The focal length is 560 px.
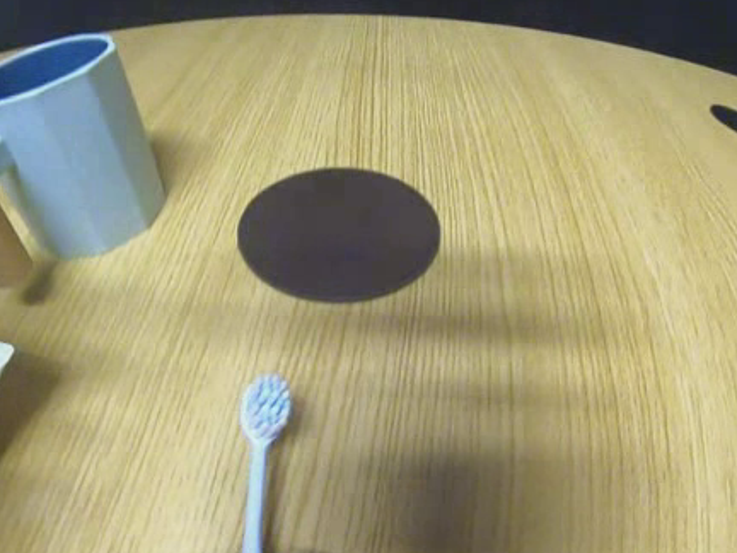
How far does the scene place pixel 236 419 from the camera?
181mm

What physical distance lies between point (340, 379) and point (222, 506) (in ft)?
0.217

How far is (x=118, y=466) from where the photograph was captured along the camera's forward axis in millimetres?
164

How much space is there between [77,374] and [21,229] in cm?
11.0

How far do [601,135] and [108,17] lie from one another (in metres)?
0.466

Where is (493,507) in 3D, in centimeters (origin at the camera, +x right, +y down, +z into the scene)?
(4.5, 8.3, 16.3)

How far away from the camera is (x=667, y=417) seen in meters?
0.188

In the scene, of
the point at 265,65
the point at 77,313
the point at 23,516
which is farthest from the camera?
the point at 265,65

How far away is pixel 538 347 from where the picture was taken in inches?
8.18

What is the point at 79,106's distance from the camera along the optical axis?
7.12 inches

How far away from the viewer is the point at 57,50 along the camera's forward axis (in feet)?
0.677

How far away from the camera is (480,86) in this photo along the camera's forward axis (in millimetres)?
354

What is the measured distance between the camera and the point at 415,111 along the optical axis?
32.5 cm

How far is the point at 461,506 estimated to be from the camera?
6.40 inches

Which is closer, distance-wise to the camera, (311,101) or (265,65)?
(311,101)

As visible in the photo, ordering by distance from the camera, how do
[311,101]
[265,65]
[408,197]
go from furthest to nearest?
[265,65] → [311,101] → [408,197]

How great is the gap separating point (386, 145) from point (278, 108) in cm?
8.1

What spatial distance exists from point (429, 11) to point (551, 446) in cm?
43.2

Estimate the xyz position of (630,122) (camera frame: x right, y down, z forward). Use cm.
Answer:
(18.8, -12.5, 33.7)

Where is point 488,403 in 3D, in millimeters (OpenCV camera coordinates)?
(45, 50, 190)

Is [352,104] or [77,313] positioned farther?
[352,104]

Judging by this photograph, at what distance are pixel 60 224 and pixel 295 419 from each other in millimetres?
143

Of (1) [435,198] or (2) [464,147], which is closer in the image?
(1) [435,198]
